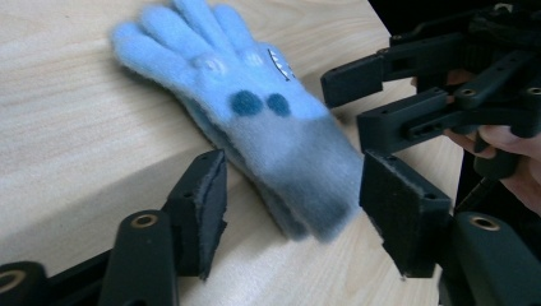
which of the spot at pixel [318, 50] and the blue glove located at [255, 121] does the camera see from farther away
The spot at pixel [318, 50], I'd say.
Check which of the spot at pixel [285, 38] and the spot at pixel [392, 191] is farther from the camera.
The spot at pixel [285, 38].
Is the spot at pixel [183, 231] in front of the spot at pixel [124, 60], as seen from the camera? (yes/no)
Yes.
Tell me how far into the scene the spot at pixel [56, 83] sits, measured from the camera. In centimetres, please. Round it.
The spot at pixel [56, 83] sits about 10 centimetres away.
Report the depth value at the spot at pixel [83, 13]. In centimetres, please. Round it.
Roughly 11 centimetres.
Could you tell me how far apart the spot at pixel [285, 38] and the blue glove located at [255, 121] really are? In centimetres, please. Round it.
roughly 12 centimetres
